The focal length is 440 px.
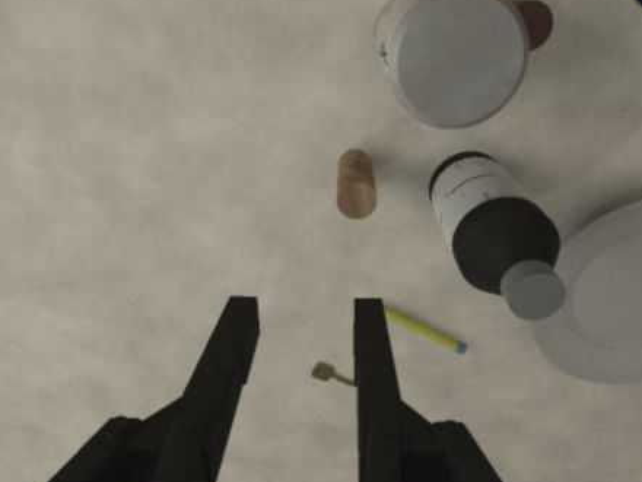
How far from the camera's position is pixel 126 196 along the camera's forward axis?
1.217ft

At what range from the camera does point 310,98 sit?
32.1 centimetres

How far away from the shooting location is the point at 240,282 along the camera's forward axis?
0.410 metres

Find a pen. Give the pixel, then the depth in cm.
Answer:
[425,330], 41.6 cm

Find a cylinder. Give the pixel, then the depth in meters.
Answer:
(356, 184), 0.281 meters

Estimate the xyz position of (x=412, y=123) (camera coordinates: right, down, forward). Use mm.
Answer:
(71, -92, 327)

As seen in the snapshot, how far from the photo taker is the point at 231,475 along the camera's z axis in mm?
550

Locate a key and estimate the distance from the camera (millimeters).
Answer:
(329, 373), 457 millimeters

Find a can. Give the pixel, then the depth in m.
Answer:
(453, 53), 0.189 m

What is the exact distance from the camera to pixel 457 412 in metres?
0.484

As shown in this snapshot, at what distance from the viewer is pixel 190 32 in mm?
303

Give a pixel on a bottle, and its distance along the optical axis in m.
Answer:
(498, 234), 0.244 m

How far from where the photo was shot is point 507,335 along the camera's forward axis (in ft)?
1.401

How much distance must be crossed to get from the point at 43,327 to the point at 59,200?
14.4 cm

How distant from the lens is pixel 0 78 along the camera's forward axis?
0.327 metres

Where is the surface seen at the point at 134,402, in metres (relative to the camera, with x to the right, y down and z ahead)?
(-0.194, 0.166, 0.494)

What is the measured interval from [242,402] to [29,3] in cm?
39.9

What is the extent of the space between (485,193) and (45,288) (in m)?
0.392
